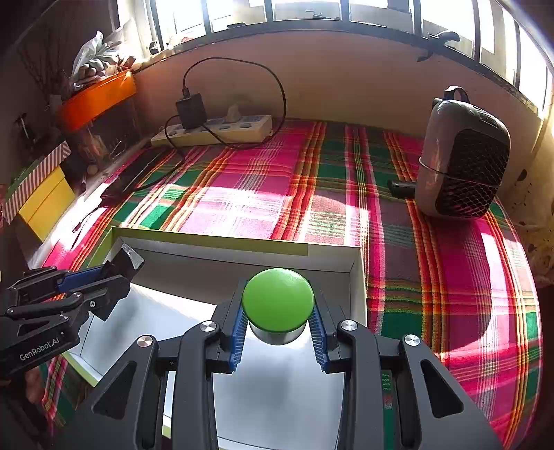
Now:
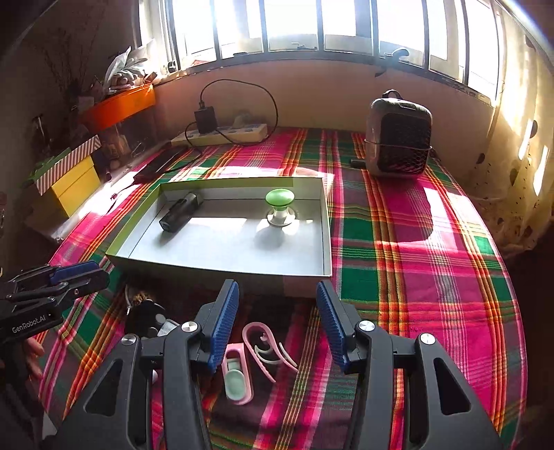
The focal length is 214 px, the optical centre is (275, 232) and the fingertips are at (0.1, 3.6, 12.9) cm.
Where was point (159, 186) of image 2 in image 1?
[113, 229]
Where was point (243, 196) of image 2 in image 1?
[224, 256]
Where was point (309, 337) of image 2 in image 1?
out of view
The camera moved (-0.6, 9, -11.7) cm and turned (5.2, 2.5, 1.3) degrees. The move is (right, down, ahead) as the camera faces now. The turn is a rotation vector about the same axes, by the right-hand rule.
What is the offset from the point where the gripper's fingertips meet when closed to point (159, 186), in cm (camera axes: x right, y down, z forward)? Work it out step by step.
Match in image 1: (113, 229)
Lens distortion: too large to triangulate
Depth ≈ 28.9 cm
Right of the camera ≈ -17.9 cm
Down from the camera ≈ -7.1 cm
From the fingertips = (right, down, depth) - fingertips = (-17.9, -7.1, 28.9) - (0.1, 3.6, 12.9) = (-18.0, -10.7, 16.0) cm
Between the fingers? no
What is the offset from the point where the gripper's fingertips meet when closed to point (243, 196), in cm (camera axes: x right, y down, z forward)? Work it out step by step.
Match in image 1: (224, 256)
Lens distortion: small
Without the rotation = (224, 256) rotated by (-5.2, -2.5, -1.3) degrees = (214, 278)
Shift in y = 278 - 196 = 82 px
Pixels from centre = 278 - 232 = 46 px
Depth = (focal length × move down - pixels from centre × move ahead) / shift = (214 × 9 - 46 × (-11.7)) / 82 = (1926 - (-538.2)) / 82 = 2464.2 / 82 = 30.1 cm
Right of the camera = (x - centre x) × depth / focal length = (243 - 275) × 30.1 / 214 = -4.5 cm
Down from the camera = (y - centre y) × depth / focal length = (196 - 232) × 30.1 / 214 = -5.1 cm
From the fingertips = (right, down, depth) - fingertips = (-4.5, -5.1, 30.1) - (0.1, 3.6, 12.9) = (-4.6, -8.7, 17.2) cm
Between the fingers? no
